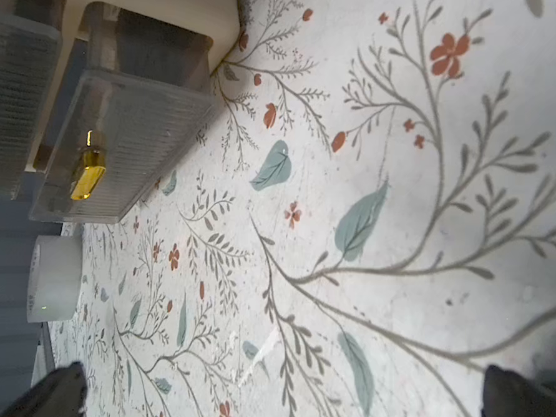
1. Could you estimate how far the point at x=387, y=155 is from the camera?
A. 139 mm
B. 269 mm
C. 37 mm
D. 72 mm
A. 139 mm
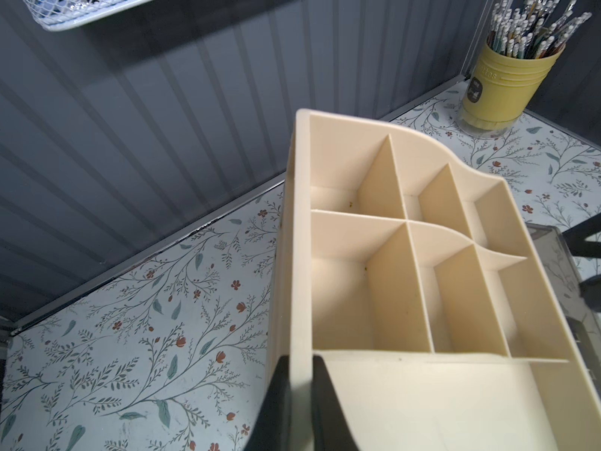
2. Could you estimate how far the point at x=542, y=155 is from the camera?
A. 917 mm
B. 498 mm
B. 498 mm
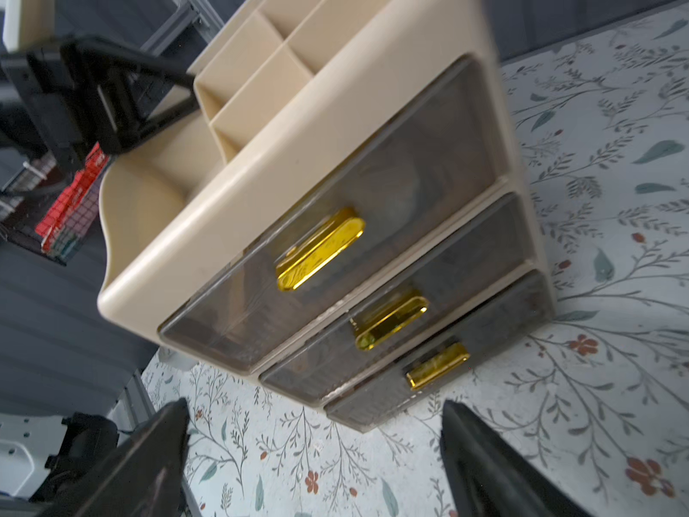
3. Could you estimate how far the point at x=448, y=304 is from the camera?
A. 315 mm
B. 198 mm
C. 125 mm
B. 198 mm
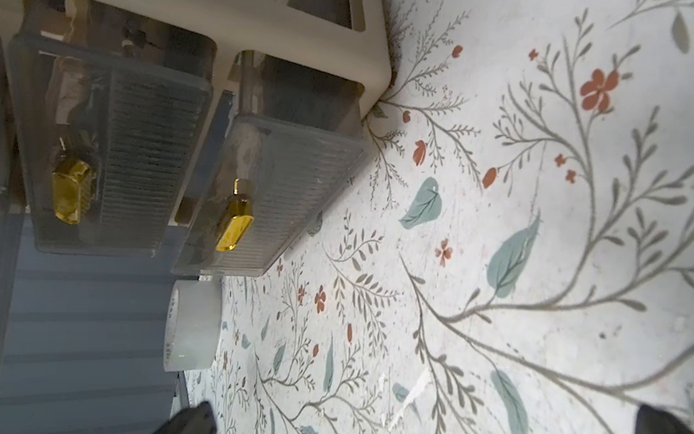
4. Could you estimate how far the point at x=115, y=421 is from the camera?
A. 3058 mm
B. 1224 mm
C. 1935 mm
D. 775 mm
D. 775 mm
